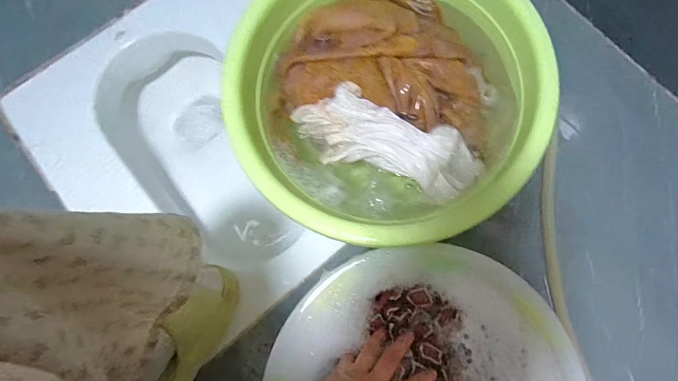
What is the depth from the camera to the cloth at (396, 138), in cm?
51.1
